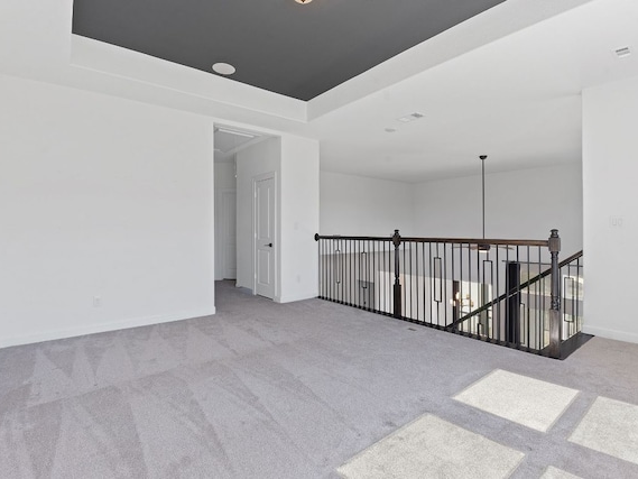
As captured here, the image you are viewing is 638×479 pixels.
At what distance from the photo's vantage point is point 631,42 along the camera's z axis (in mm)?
2843

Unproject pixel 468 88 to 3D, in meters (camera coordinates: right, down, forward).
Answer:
(1.57, -1.60, 3.73)

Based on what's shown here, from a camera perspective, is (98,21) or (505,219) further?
(505,219)

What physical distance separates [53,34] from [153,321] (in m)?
3.00

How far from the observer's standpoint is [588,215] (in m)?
3.77

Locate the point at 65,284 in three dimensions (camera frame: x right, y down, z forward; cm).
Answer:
(-268, 48, 365)

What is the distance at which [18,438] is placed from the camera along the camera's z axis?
190 centimetres

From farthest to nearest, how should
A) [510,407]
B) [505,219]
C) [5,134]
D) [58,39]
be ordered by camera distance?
[505,219] > [5,134] > [58,39] > [510,407]

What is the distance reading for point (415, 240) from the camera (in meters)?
4.48

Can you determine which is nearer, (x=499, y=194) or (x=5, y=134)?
(x=5, y=134)

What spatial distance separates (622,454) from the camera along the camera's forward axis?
180 centimetres

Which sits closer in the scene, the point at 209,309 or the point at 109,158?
the point at 109,158

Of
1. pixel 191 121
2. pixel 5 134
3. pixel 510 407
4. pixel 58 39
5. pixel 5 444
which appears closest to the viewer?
pixel 5 444

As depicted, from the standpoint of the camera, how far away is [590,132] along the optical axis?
12.3 ft

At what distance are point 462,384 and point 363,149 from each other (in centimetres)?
485

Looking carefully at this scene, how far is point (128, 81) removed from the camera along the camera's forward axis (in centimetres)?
353

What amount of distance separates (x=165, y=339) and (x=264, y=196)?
9.42ft

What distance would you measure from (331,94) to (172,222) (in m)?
2.58

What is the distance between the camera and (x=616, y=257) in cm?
360

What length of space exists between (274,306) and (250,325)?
997 mm

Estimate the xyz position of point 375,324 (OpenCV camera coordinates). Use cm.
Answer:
(67, 103, 423)

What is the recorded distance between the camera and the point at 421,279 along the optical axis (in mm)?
11283

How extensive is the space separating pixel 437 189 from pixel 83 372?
10.2m
